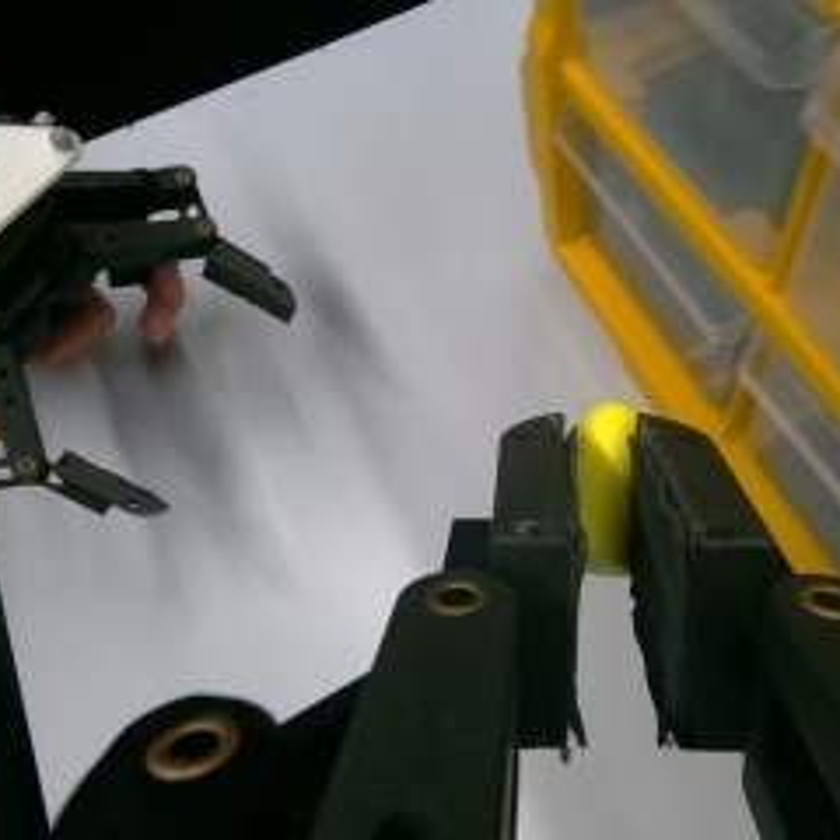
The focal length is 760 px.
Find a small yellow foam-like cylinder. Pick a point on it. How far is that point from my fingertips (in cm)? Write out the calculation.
Where the fingertips would meet: at (584, 464), depth ≈ 11.2 cm
Small yellow foam-like cylinder: at (610, 425), depth ≈ 9.1 cm
Forward = object depth - fingertip depth = 9.1 - 11.2 = -2.1 cm
Right of the fingertips ≈ 0.2 cm
Down from the fingertips ≈ -0.6 cm
Distance = √(forward² + right² + down²) = √((-2.1)² + 0.2² + (-0.6)²) = 2.2 cm
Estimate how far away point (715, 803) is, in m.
0.266
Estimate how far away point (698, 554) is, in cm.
7.0
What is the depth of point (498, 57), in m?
0.459
